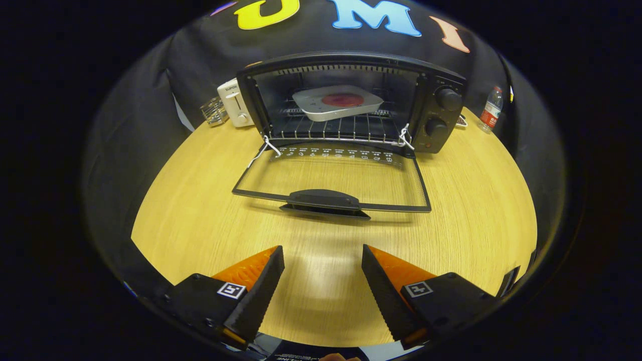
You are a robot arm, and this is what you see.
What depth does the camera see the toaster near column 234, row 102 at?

30.0 cm

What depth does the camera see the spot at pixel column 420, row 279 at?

7.2 cm

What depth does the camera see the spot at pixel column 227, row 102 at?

29.3 cm

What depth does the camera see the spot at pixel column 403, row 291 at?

6.1 cm

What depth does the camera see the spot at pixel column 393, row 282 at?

7.5 cm

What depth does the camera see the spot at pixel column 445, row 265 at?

14.0 cm

